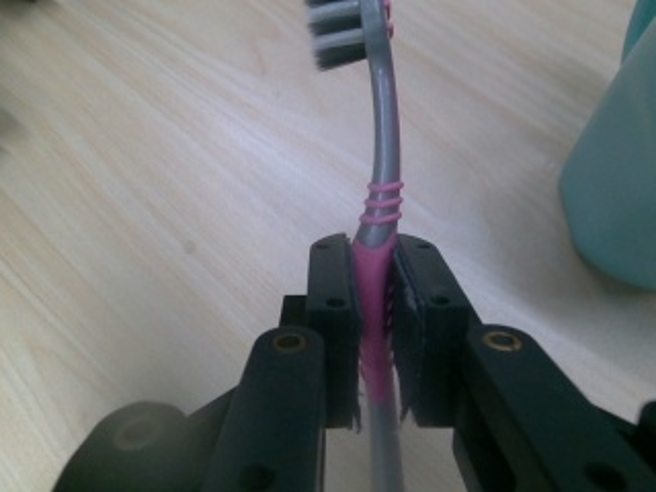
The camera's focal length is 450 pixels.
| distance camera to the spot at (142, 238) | 209 mm |
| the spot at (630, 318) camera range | 171 mm |
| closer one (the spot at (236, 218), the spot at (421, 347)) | the spot at (421, 347) |
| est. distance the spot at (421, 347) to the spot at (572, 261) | 133 mm |
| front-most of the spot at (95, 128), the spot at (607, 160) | the spot at (607, 160) |
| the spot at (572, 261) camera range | 180 mm |
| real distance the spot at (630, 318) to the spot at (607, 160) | 72 mm |
